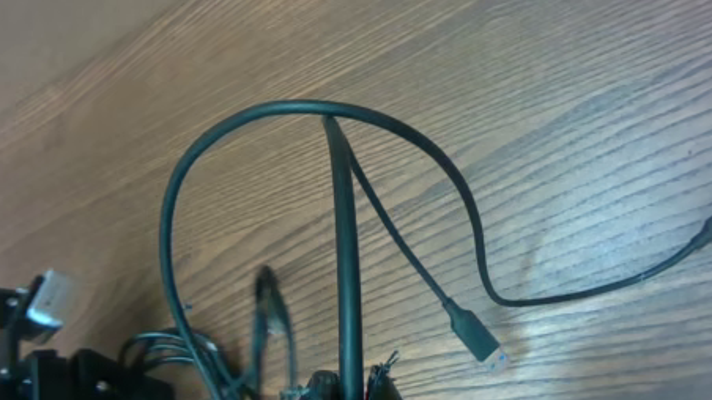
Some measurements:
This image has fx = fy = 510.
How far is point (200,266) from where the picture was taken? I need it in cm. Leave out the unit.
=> 43.7
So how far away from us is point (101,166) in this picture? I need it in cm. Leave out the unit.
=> 52.3
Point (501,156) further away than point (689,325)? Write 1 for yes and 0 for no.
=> 1
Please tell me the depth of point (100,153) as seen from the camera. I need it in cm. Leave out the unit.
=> 52.7
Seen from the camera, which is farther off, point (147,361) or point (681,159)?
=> point (147,361)
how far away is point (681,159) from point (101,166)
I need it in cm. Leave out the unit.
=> 50.3
